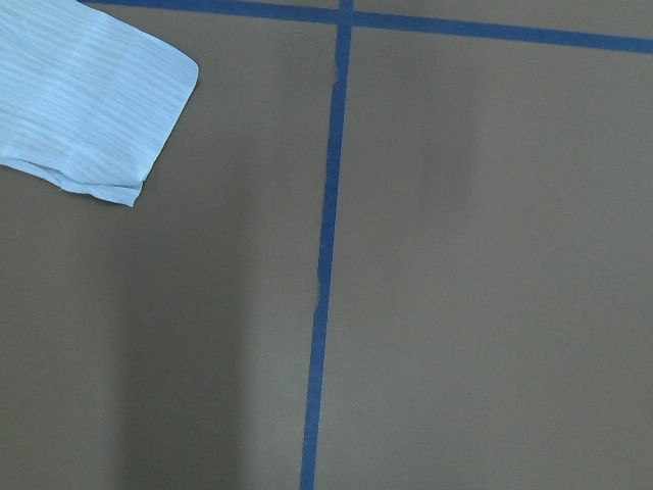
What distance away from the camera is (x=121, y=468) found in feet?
1.096

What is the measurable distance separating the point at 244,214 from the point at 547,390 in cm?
25.1

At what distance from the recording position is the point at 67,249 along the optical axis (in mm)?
326

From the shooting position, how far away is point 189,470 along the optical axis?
13.20 inches

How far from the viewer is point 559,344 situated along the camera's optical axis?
13.33 inches

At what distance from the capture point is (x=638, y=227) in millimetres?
335

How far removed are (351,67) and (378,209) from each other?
0.325 feet

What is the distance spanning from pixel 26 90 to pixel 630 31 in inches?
16.46

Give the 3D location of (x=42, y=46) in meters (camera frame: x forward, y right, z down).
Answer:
(0.319, -0.194, -0.134)

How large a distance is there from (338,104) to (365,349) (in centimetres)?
17.3

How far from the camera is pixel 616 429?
343 mm

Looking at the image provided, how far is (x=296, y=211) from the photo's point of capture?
0.328 meters

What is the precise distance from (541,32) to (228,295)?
28.4cm

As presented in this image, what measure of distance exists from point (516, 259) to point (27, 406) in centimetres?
36.1

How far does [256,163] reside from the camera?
32.6cm

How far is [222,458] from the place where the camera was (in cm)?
33.6

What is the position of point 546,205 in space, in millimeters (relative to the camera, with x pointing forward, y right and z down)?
(333, 154, -27)

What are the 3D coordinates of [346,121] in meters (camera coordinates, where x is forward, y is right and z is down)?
(0.326, 0.013, -0.084)
